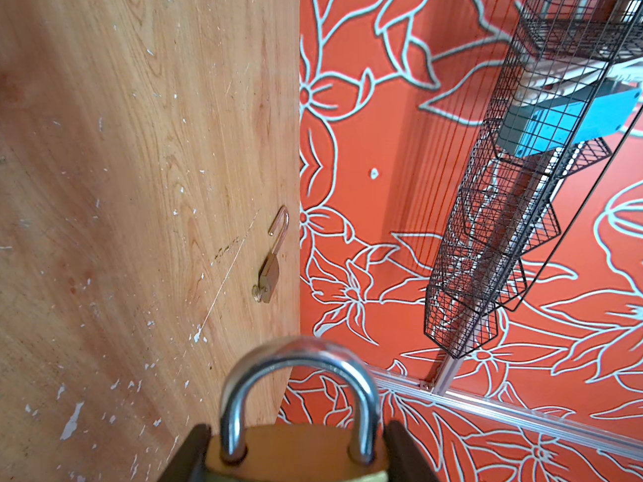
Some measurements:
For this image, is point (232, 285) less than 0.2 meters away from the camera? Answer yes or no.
no
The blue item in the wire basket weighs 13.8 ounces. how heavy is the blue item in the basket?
It weighs 13.8 ounces.
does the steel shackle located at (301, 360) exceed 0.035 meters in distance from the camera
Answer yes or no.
yes
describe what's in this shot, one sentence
A gripper holds a padlock near a scuffed wooden surface with a metal hook on it, beside a red-orange wall with white floral line art and black wire baskets.
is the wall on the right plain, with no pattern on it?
No, it has white floral line drawings all over it.
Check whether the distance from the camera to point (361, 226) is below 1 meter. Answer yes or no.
yes
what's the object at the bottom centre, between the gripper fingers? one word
Padlock
